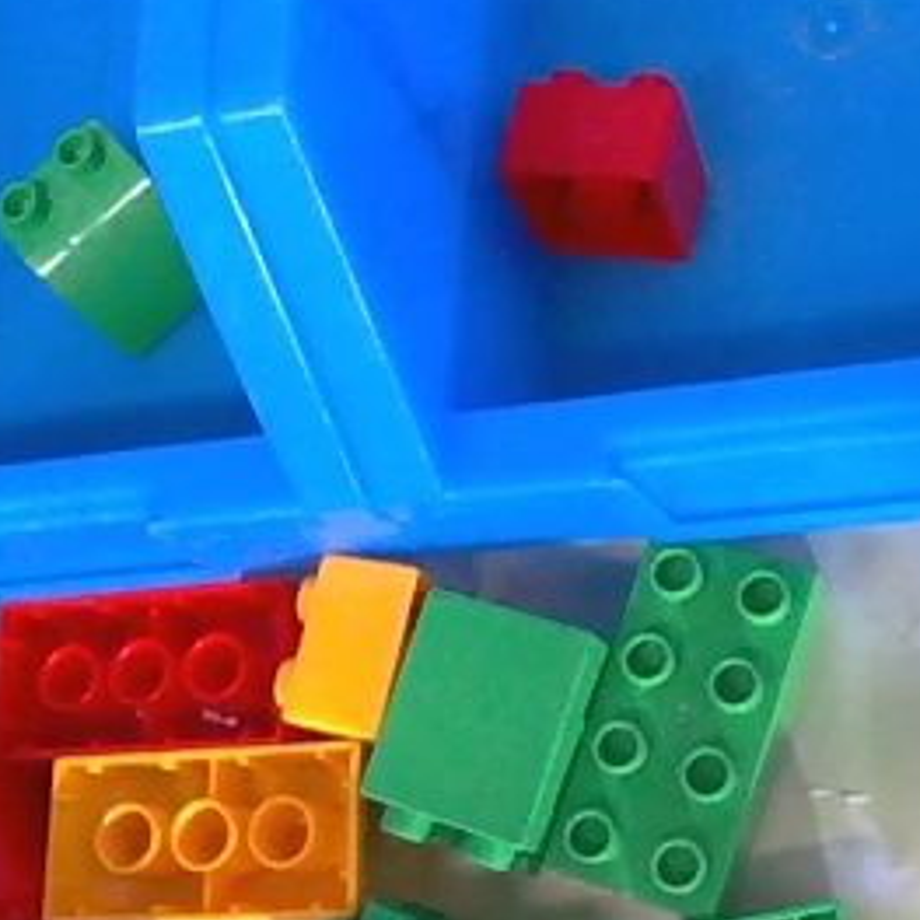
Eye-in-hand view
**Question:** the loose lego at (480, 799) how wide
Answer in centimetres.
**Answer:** ~3.4 centimetres.

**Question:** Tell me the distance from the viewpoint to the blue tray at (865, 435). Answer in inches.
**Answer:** ~8.1 inches.

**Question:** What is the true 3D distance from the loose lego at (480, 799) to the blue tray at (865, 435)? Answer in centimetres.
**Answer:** ~8.7 centimetres.

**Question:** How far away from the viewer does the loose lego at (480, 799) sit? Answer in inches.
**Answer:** ~9.1 inches.

